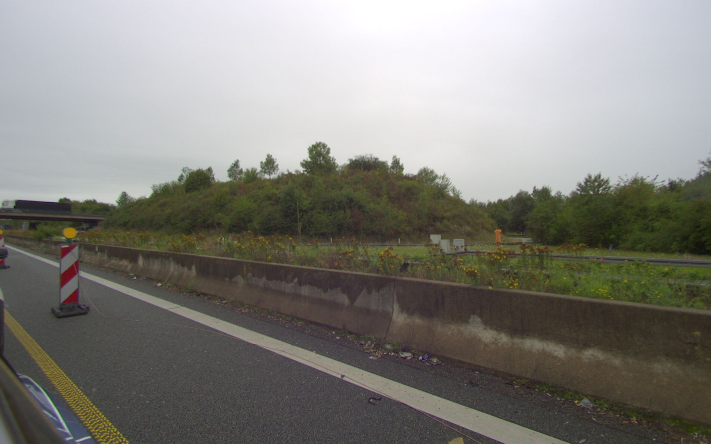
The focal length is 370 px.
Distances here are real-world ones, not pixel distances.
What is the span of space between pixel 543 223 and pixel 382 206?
80.4ft

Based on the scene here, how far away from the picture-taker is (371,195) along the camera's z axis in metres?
65.7

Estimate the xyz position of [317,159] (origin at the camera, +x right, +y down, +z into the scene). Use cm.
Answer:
(-785, -1242, 7579)

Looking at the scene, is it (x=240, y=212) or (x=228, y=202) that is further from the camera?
(x=228, y=202)

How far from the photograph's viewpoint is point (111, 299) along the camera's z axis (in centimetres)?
751

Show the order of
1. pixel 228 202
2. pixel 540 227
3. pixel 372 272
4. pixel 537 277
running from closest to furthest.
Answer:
1. pixel 537 277
2. pixel 372 272
3. pixel 540 227
4. pixel 228 202

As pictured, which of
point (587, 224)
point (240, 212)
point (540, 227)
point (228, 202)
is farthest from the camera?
point (228, 202)

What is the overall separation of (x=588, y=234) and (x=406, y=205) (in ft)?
110

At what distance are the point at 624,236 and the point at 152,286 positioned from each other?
38690 millimetres

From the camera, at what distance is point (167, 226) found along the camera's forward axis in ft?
256

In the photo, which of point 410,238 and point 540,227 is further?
point 410,238

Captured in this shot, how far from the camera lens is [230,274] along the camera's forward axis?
7566 millimetres

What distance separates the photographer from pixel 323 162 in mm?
75938

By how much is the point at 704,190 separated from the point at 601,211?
23.9ft

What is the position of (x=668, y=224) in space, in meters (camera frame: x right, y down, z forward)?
(23.79, 0.17, 28.87)

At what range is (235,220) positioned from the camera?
2403 inches

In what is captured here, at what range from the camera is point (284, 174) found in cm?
7966

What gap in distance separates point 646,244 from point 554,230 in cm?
1291

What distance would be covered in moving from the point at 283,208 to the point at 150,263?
46353mm

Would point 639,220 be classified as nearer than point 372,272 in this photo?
No

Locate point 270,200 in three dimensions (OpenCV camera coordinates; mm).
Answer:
(-15021, -3628, 65328)

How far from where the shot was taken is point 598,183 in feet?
124

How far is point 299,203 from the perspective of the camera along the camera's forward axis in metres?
59.2
